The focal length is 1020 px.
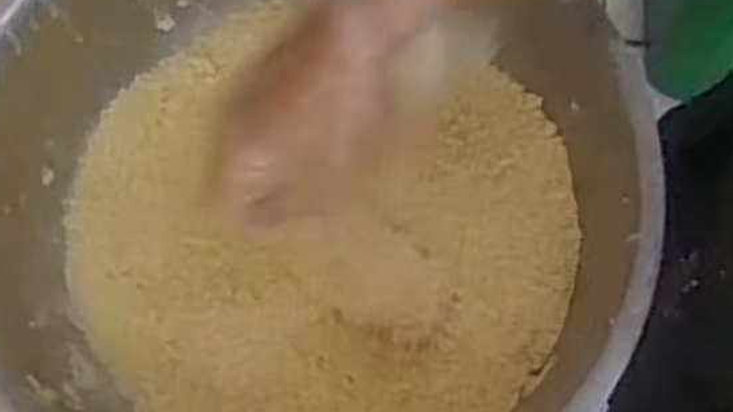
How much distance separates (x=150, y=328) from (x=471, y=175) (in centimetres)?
21.8

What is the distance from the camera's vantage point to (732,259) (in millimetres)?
473

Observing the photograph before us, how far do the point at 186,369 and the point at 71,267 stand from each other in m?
0.099

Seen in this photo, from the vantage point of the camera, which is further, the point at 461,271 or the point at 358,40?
the point at 461,271

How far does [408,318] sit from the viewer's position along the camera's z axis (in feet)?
1.954

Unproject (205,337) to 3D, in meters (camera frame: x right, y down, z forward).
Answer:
(-0.098, 0.080, 0.615)

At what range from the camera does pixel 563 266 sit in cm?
60.2

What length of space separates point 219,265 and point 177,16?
0.549 feet

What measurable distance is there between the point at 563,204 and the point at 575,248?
0.027 metres

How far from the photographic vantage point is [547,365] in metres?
0.584

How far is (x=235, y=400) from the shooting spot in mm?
600

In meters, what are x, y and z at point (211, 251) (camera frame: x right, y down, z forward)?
(-0.097, 0.028, 0.625)

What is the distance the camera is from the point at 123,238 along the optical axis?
631mm

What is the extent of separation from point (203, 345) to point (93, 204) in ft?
0.377

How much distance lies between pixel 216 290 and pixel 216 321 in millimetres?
19

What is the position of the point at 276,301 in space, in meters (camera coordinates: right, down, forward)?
(-0.055, 0.058, 0.617)

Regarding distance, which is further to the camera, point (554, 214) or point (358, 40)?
point (554, 214)

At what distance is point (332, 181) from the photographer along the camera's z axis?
0.481m

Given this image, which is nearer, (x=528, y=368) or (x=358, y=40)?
(x=358, y=40)

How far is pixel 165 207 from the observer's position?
2.082 feet

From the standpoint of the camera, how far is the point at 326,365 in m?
0.604
